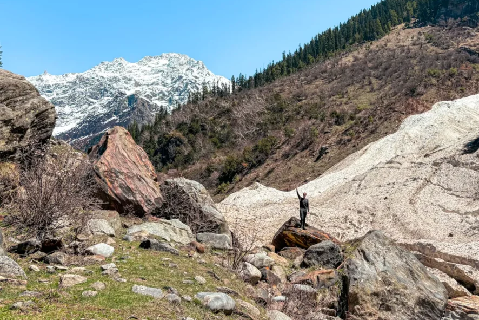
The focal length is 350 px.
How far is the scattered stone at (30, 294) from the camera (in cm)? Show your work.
Edge pixels: (19, 293), (40, 294)
Actual size ~ 30.8 cm
Size in the image = sqrt((40 - 19)**2 + (294 - 293)**2) = 21 px
Depth = focal length * actual size / size in the image = 350 * 30.8 / 21 = 513.3 cm
